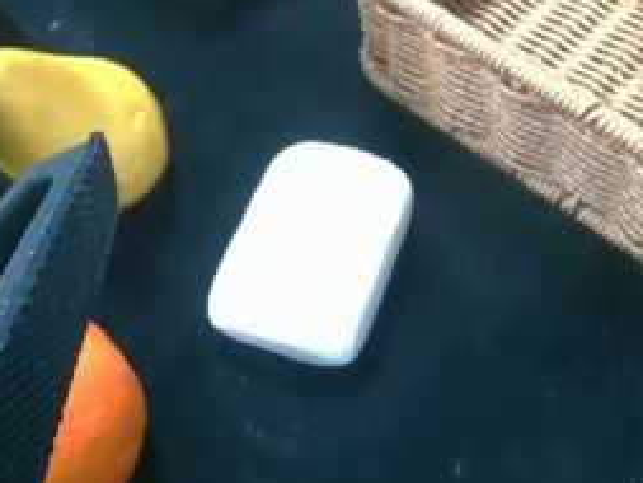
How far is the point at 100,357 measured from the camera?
10.64 inches

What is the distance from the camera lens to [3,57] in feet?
1.007

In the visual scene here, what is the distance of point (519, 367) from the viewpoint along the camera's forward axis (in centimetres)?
30.0

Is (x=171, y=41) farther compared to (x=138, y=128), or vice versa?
(x=171, y=41)

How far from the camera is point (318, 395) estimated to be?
1.005 ft

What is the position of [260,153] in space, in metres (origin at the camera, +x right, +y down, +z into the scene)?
(-0.026, -0.039, 0.367)

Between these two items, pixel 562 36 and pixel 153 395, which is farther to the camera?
pixel 562 36

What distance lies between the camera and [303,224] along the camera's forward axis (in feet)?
1.049

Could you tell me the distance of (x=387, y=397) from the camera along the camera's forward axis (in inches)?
11.88

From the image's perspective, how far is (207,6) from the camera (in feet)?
1.376

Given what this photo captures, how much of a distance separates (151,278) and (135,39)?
13.9 centimetres

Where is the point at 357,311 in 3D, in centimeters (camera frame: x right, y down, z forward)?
(1.3, 2.5, 30.1)

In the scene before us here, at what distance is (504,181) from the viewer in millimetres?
339

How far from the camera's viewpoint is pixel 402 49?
33.9cm

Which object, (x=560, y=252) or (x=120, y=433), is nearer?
(x=120, y=433)

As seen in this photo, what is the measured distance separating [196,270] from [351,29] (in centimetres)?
14.2

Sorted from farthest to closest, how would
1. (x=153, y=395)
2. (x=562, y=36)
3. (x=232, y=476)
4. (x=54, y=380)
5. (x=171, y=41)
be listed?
(x=171, y=41)
(x=562, y=36)
(x=153, y=395)
(x=232, y=476)
(x=54, y=380)

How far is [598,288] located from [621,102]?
87 mm

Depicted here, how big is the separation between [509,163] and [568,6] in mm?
97

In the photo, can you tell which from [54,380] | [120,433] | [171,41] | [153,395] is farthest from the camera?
[171,41]

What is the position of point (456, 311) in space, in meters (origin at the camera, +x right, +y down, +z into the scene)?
(0.052, 0.026, 0.315)

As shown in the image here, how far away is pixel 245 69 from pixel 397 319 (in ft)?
0.492

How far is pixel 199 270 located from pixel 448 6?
17.2cm
